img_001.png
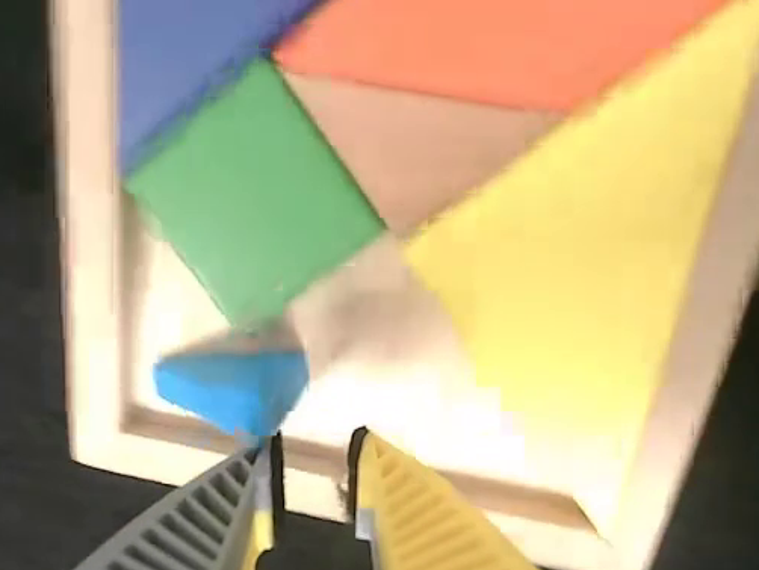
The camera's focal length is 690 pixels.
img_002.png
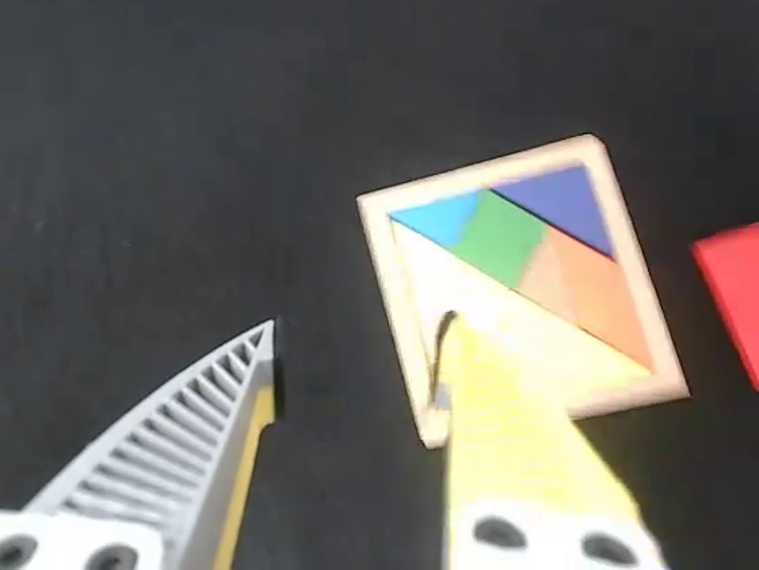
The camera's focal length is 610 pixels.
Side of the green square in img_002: right.
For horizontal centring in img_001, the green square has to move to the right.
